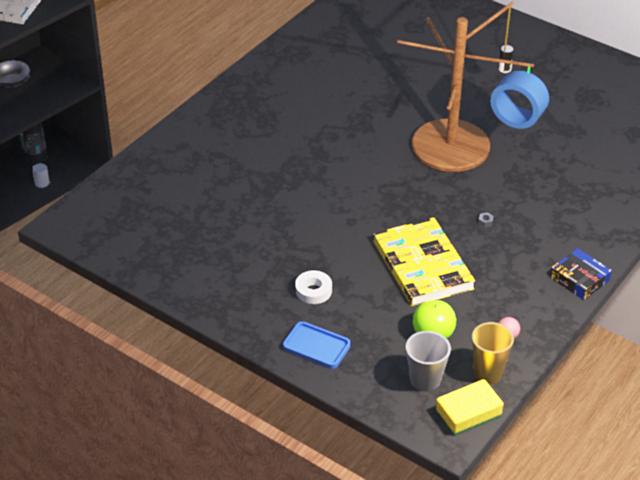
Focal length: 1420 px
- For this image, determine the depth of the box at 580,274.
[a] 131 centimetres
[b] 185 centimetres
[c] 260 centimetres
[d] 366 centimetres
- [c]
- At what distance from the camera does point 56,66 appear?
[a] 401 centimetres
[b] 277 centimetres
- [a]
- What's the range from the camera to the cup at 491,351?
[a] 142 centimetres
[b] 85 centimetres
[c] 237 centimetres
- [c]
